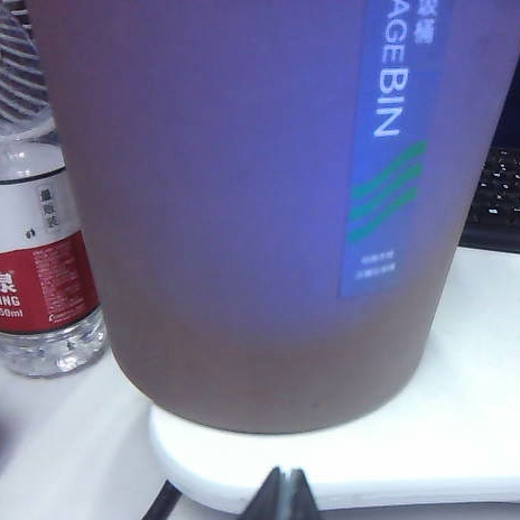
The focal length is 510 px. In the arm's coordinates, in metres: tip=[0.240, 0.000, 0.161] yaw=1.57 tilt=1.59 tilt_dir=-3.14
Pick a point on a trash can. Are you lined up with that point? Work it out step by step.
Trash can: pixel (261, 214)
Going straight down, the gripper lands: below the image
Error right in the image ≈ -0.016 m
Error up in the image ≈ 0.081 m
Image right, in the arm's axes = (cos(yaw), sin(yaw)) = (cos(1.57), sin(1.57)) = (0.001, 1.000)
Image up, in the arm's axes = (-sin(yaw), cos(yaw)) = (-1.000, 0.001)
Move = error right × image right + error up × image up = -0.016 × (0.001, 1.000) + 0.081 × (-1.000, 0.001) = (-0.081, -0.016) m
New position = tip + move = (0.240, 0.000) + (-0.081, -0.016) = (0.159, -0.016) m
Length of the move = √((-0.081)² + (-0.016)²) = 0.083 m
Lined up (within 0.02 m)? 0.083 ≥ 0.02, so no
